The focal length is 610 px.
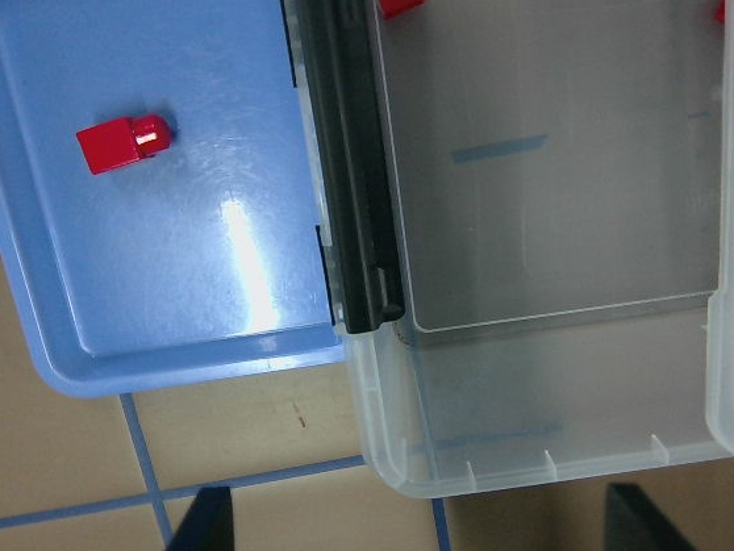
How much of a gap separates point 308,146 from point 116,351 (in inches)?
11.30

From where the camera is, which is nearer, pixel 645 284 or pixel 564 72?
pixel 564 72

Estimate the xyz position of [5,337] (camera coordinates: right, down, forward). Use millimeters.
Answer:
(-290, 50, 494)

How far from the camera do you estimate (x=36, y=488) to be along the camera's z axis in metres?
0.528

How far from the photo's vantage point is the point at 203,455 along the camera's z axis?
0.522 meters

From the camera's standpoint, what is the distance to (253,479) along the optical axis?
20.80 inches

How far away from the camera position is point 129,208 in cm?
47.0

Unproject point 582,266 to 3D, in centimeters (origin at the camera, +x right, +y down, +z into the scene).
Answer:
(17.3, -0.7, 48.5)

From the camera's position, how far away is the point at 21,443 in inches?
20.37

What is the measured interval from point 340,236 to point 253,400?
10.08 inches

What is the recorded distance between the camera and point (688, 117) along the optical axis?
45.8cm

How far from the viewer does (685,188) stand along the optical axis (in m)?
0.471

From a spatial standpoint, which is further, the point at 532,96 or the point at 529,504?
the point at 529,504

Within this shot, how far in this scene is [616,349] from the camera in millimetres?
503

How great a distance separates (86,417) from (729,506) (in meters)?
0.568

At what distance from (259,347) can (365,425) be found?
0.175m

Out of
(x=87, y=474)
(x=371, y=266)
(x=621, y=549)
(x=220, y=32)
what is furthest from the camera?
(x=87, y=474)

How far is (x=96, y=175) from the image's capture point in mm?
463

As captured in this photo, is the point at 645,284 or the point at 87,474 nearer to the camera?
the point at 645,284

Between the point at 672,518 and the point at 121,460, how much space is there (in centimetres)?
48.8

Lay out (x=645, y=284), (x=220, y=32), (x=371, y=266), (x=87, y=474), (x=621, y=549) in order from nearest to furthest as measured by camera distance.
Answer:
(x=621, y=549)
(x=371, y=266)
(x=220, y=32)
(x=645, y=284)
(x=87, y=474)

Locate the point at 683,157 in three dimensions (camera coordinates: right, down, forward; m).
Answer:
(0.245, -0.092, 0.465)

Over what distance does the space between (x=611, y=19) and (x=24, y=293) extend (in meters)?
0.479
